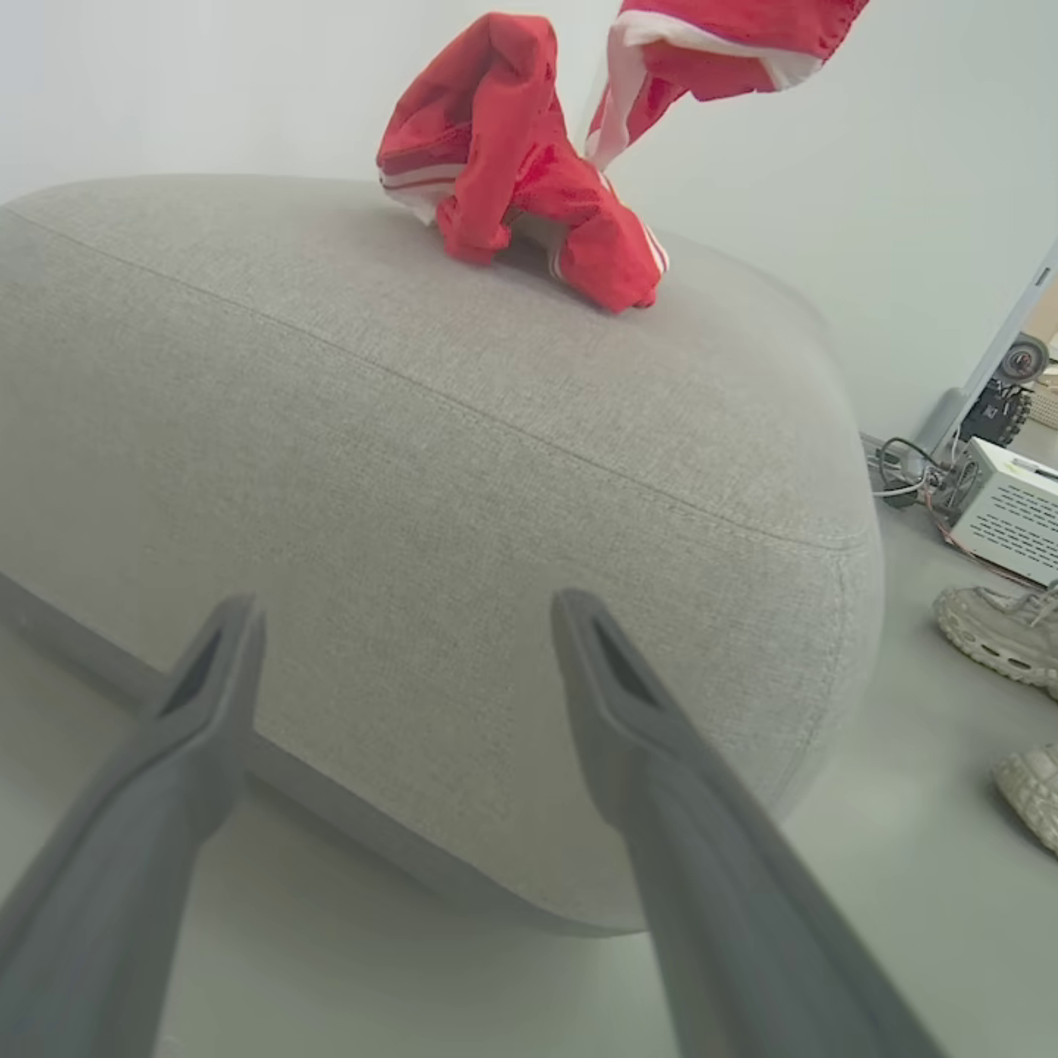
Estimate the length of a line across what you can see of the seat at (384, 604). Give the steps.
Physical size ~ 33.3 cm
Edges: (344, 831), (446, 257)
Apparent size = sqrt((446 - 344)**2 + (831 - 257)**2) = 583 px
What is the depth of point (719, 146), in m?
1.371
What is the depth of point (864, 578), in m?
0.309
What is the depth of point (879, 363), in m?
1.440
